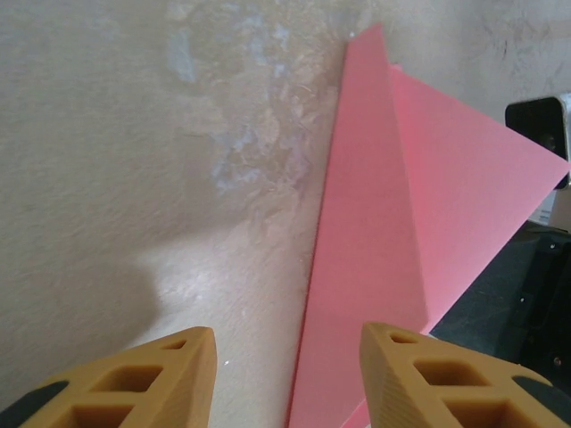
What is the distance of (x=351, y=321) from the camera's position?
0.13m

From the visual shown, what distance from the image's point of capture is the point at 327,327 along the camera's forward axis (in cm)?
14.0

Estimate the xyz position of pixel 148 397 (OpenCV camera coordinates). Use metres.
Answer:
(-0.023, 0.032, 0.059)

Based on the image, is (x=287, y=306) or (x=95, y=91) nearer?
(x=95, y=91)

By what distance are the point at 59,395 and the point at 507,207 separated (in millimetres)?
134

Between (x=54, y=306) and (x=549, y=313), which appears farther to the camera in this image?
(x=549, y=313)

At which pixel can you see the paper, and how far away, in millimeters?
(393, 179), 120 millimeters

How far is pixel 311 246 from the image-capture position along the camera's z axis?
0.465 ft

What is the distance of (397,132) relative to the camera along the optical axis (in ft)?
0.40

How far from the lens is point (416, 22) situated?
0.15 m

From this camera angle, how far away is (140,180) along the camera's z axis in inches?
3.36

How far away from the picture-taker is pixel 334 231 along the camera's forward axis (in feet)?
0.45

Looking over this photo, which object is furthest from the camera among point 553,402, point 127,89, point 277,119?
point 277,119

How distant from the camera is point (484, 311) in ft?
0.47

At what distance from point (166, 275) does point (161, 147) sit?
3.6cm

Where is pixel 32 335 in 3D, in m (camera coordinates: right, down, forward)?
(-0.056, 0.028, 0.077)

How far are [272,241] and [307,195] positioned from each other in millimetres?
22

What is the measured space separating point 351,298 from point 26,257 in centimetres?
10.1
